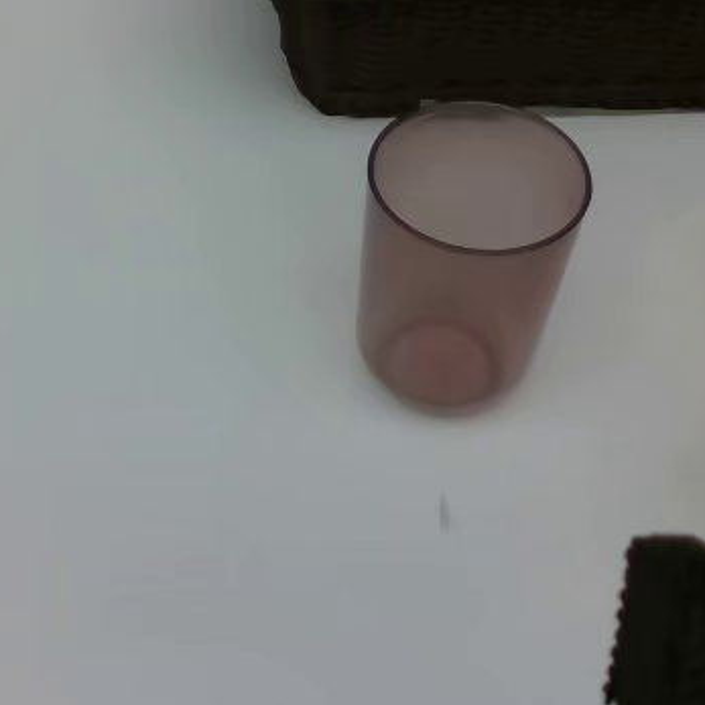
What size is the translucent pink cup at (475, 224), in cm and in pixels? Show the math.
Actual size ~ 10.4 cm
Opposite edges: (462, 407), (485, 105)
Size in pixels = sqrt((485 - 462)**2 + (407 - 105)**2) = 303 px
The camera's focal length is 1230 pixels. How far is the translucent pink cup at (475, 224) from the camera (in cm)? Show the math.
Depth = focal length * actual size / size in pixels = 1230 * 10.4 / 303 = 42.2 cm
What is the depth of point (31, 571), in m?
0.400
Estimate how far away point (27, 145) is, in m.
0.527
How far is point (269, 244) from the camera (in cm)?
49.1
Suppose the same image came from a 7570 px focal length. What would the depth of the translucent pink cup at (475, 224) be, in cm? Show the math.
Depth = focal length * actual size / size in pixels = 7570 * 10.4 / 303 = 259.8 cm
